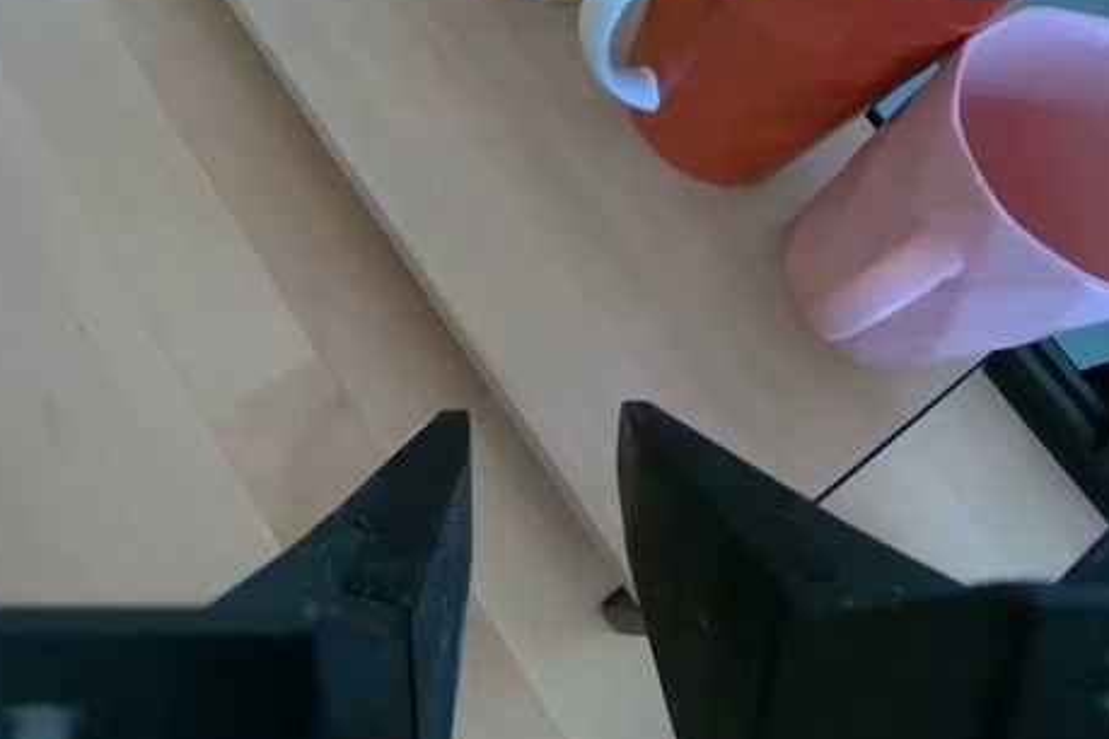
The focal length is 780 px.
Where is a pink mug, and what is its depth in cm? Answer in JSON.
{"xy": [1047, 175], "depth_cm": 24.7}
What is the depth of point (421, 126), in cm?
28.8
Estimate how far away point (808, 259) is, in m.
0.271
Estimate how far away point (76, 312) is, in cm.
28.6
